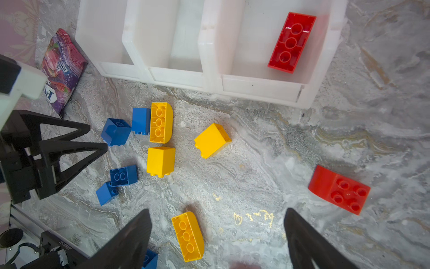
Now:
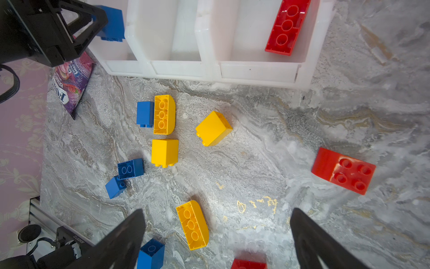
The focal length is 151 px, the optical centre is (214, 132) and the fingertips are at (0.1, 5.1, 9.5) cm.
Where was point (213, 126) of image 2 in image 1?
[212, 139]
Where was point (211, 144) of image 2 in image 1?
[210, 156]
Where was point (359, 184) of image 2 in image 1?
[354, 205]
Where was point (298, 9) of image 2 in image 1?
[302, 28]
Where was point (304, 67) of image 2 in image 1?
[307, 88]
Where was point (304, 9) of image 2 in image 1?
[308, 28]
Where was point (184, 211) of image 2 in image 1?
[180, 222]
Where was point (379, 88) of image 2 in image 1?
[375, 111]
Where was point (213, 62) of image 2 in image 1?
[215, 75]
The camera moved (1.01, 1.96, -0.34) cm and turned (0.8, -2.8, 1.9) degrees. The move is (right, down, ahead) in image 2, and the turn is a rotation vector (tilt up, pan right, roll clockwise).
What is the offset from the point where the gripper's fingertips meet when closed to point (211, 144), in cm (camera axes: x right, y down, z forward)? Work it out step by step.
Same point in image 1: (210, 156)
Lens distortion: small
Corrected for the turn = (210, 156) rotated by (-0.8, 2.8, -1.9) degrees = (218, 158)
Disparity in y = 158 - 144 = 14 px
Pixels from centre = 158 - 132 = 26 px
Depth = (focal length * move down - pixels from centre * move ahead) / disparity = (151 * 1.96 - 26 * (-0.34)) / 14 = (295.96 - (-8.84)) / 14 = 304.8 / 14 = 21.8 cm
Right of the camera = (x - centre x) * depth / focal length = (211 - 214) * 21.8 / 151 = -0.4 cm
Down from the camera = (y - centre y) * depth / focal length = (144 - 132) * 21.8 / 151 = 1.7 cm
From the fingertips = (right, down, depth) - fingertips = (-0.4, 1.7, 21.8) - (0.1, 5.1, 9.5) = (-0.5, -3.4, 12.3) cm
Is that point where the fingertips would close? no
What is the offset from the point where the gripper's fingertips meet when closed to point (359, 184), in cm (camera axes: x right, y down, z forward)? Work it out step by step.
Same point in image 1: (354, 205)
Lens distortion: small, but non-square pixels can throw off triangulation
Depth by eye: about 15.9 cm
Right of the camera: about 15.3 cm
Down from the camera: about 5.2 cm
From the fingertips = (right, down, depth) - fingertips = (15.3, 5.2, 15.9) - (0.1, 5.1, 9.5) = (15.2, 0.1, 6.4) cm
Is that point where the fingertips would close? no
